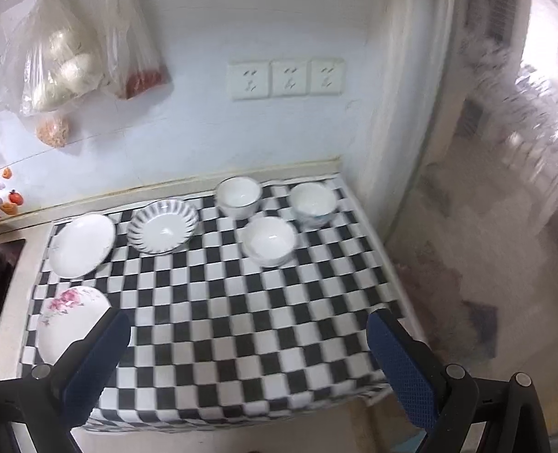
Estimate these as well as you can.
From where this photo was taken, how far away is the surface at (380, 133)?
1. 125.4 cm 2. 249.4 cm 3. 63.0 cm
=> 3.
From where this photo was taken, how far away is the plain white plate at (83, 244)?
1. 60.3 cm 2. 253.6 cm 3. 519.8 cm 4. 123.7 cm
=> 1.
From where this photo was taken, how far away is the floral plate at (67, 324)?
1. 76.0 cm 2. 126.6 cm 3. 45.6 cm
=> 3.
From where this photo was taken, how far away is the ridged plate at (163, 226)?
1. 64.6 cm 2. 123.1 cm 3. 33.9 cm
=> 1.
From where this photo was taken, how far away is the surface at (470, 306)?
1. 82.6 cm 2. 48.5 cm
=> 2.
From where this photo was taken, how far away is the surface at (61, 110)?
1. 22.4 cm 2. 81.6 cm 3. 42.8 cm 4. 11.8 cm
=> 3.
